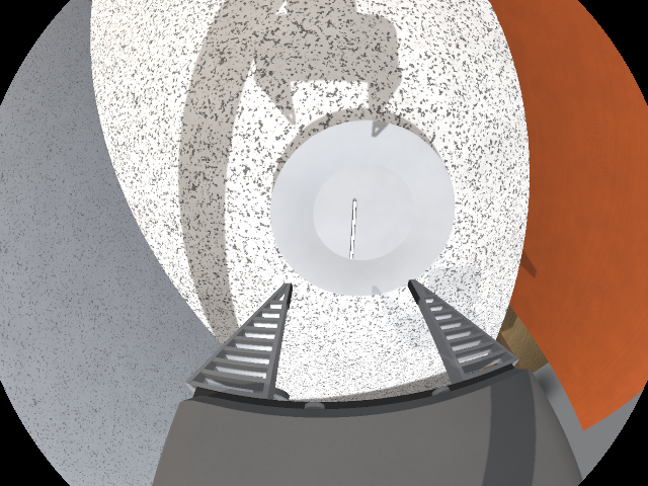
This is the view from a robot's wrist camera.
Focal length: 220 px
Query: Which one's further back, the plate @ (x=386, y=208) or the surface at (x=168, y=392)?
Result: the surface at (x=168, y=392)
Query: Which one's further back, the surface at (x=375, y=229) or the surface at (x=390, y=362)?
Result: the surface at (x=390, y=362)
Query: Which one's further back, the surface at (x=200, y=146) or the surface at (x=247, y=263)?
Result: the surface at (x=247, y=263)
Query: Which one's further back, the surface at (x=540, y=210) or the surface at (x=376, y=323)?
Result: the surface at (x=540, y=210)
